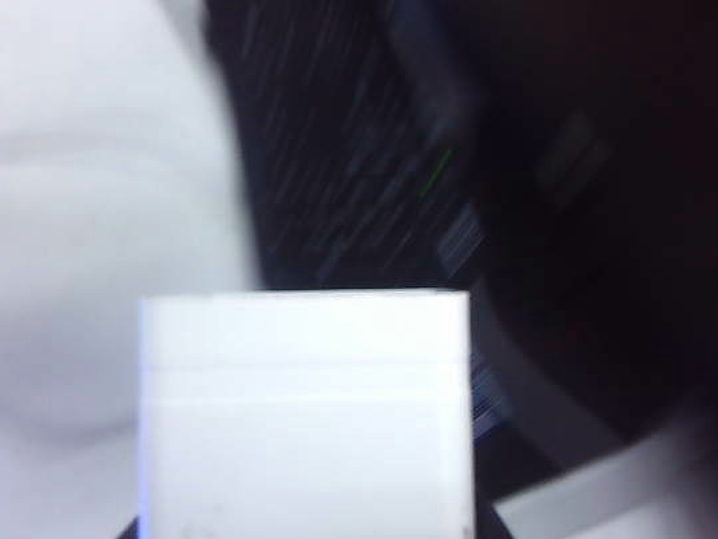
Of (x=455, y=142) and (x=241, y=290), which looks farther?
(x=455, y=142)

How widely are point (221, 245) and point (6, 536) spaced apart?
184 millimetres

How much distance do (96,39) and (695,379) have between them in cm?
48.7

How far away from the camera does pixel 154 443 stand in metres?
0.080

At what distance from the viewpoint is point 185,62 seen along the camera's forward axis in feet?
1.478

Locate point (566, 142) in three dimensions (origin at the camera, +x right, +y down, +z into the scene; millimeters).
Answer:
(104, -64, 302)

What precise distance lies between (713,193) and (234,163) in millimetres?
291

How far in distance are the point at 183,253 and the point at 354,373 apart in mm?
313

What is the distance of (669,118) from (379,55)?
25.5 cm

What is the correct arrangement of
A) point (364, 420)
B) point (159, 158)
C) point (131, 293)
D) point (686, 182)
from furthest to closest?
point (159, 158)
point (131, 293)
point (686, 182)
point (364, 420)

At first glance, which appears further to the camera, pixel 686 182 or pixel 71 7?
pixel 71 7

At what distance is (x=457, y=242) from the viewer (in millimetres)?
381

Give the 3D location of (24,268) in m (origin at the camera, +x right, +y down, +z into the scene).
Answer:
(-0.182, -0.001, 0.341)

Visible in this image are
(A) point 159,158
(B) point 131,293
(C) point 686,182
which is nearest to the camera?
(C) point 686,182

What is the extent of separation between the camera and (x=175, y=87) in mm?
436

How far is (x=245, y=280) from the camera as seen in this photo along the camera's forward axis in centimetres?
37.6

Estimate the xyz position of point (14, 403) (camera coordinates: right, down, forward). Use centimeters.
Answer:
(-16.8, 6.5, 30.5)

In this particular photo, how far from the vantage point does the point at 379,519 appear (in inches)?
3.10

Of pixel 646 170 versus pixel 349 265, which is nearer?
pixel 646 170

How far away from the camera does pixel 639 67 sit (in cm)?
25.4

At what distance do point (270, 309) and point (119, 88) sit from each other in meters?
0.396

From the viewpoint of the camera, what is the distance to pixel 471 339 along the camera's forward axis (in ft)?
1.307

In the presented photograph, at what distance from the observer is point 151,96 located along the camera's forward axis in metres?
0.426
